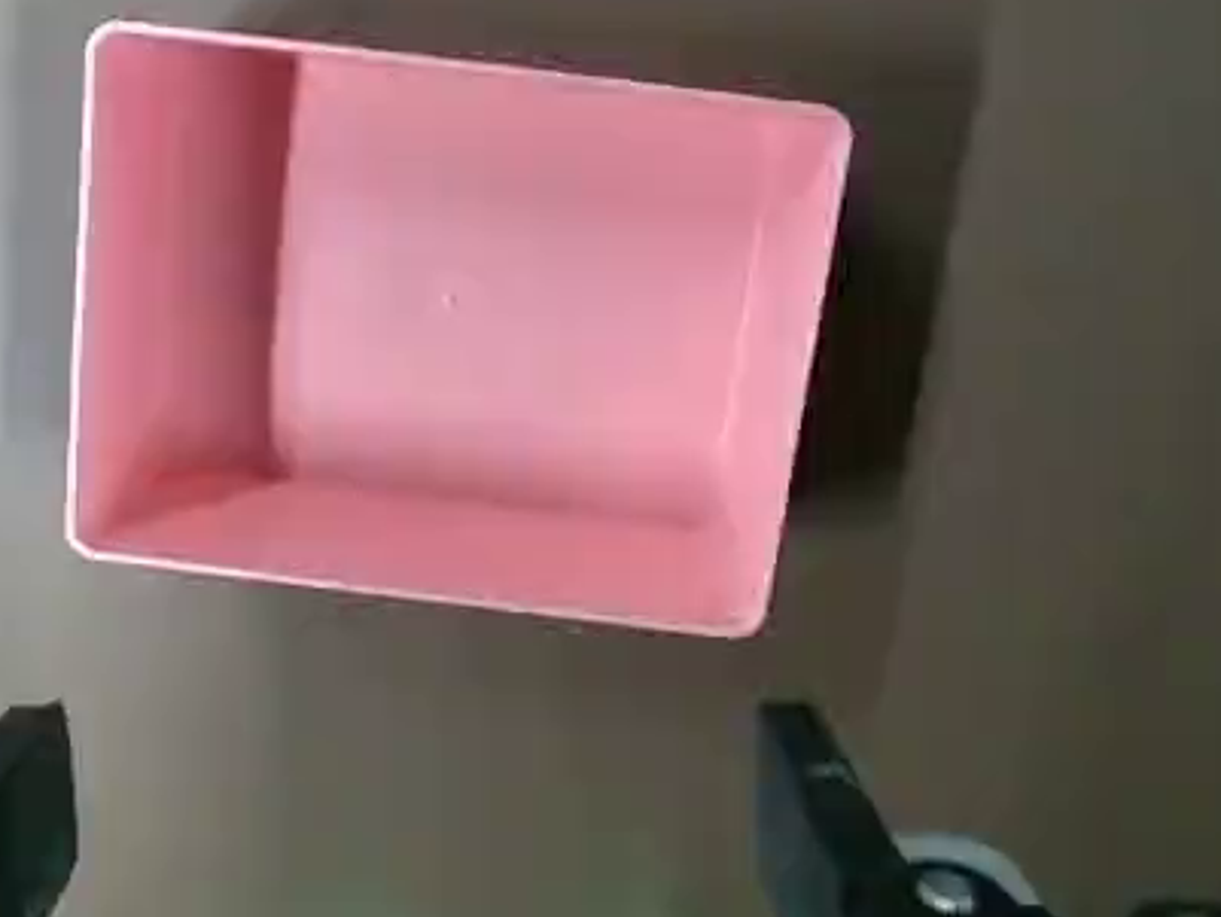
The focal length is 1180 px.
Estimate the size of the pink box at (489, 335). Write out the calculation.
Actual size ≈ 32.1 cm
Edges: (78, 284), (806, 375)
Size in the image = sqrt((806 - 78)^2 + (375 - 284)^2) = 734 px
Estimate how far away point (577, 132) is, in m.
0.589
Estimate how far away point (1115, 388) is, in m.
0.607
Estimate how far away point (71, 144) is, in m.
0.601
